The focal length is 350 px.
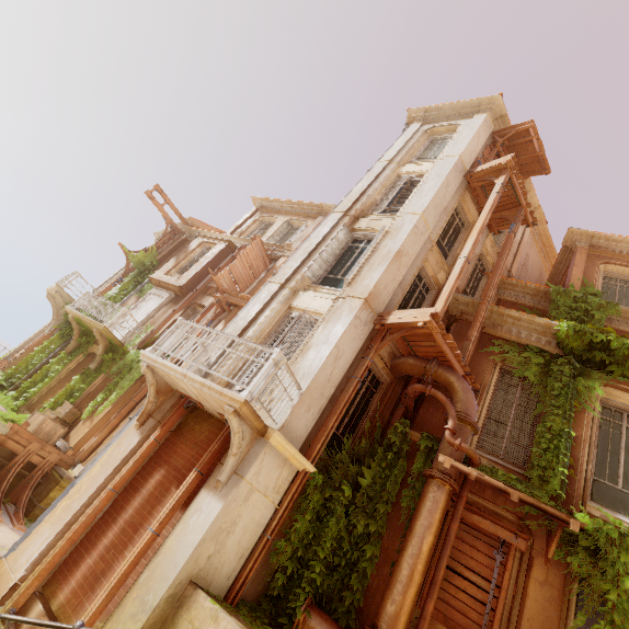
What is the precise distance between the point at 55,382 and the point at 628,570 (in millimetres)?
19541

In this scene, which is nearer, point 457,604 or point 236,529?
point 236,529

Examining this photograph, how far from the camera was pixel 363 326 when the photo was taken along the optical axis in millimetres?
8560

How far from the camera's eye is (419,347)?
9.04 meters

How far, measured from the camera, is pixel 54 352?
1652 centimetres

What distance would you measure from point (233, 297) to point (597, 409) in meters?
12.9

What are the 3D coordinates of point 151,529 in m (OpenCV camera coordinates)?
(-2.68, 3.53, 5.84)

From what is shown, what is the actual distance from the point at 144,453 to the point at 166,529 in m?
1.51

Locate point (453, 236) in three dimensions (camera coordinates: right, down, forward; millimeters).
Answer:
(5115, -2929, 12955)

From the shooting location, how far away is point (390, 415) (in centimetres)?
917

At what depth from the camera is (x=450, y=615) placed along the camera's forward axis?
21.7ft

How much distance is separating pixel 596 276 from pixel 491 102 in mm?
8284

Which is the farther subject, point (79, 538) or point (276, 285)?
point (276, 285)

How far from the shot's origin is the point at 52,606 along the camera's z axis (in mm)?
5984

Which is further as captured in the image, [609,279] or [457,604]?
[609,279]

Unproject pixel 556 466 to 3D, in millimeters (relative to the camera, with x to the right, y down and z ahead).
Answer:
(5149, 3218, 7656)

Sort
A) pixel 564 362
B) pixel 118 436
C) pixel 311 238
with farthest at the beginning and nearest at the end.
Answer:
pixel 311 238
pixel 564 362
pixel 118 436

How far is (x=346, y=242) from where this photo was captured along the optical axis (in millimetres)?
11525

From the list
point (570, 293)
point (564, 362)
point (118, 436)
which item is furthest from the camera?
point (570, 293)

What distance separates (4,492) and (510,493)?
41.0 feet

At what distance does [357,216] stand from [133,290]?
13929mm

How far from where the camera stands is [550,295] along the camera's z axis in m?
12.9

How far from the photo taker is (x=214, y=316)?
15.9 m
